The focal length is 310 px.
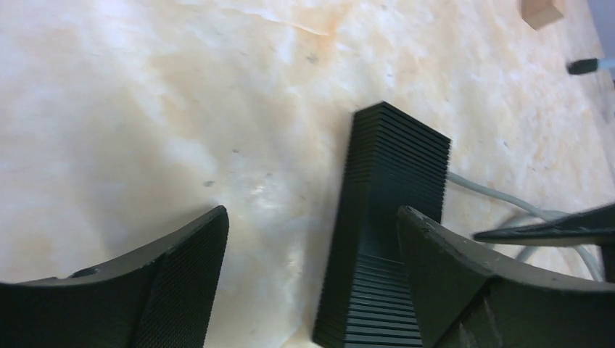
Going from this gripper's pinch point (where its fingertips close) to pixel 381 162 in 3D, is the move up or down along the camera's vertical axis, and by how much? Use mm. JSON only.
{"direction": "up", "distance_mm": 26}

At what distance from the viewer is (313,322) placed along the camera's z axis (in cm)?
17.3

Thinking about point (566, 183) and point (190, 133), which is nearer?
point (190, 133)

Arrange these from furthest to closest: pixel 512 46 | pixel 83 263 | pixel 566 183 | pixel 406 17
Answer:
pixel 566 183
pixel 512 46
pixel 406 17
pixel 83 263

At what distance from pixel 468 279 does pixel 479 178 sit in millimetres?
219

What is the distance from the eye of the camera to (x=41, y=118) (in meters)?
0.12

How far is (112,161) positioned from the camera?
5.23 inches

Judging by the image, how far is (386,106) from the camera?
0.19 metres

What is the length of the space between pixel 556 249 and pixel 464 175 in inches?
6.81

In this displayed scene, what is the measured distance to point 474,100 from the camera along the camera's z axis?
0.28 m

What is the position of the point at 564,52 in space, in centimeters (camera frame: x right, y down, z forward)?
(33.7, -16.3, 41.4)

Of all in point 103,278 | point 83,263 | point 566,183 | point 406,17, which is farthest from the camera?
point 566,183

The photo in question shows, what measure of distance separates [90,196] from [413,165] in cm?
16.6

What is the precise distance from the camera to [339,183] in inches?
7.64

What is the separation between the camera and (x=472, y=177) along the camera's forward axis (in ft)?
0.88

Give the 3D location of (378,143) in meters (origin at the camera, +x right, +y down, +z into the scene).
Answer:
(0.037, -0.017, 0.179)

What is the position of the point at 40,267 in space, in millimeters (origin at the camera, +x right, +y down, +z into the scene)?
(-102, 35, 116)

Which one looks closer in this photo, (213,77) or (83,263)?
(83,263)

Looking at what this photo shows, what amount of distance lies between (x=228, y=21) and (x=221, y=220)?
0.352ft

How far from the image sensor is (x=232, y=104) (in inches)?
6.45

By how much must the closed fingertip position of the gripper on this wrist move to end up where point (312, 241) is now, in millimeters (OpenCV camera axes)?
(0, 19, 30)

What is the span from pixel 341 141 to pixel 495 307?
14.0cm

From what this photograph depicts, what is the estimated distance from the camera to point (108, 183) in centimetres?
13.1

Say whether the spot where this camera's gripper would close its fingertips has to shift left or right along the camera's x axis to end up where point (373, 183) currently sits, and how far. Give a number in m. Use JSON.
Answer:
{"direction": "right", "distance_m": 0.033}

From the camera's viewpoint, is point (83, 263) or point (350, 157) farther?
point (350, 157)

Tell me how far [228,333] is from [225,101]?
11.5cm

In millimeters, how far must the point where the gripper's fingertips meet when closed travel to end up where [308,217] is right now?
31
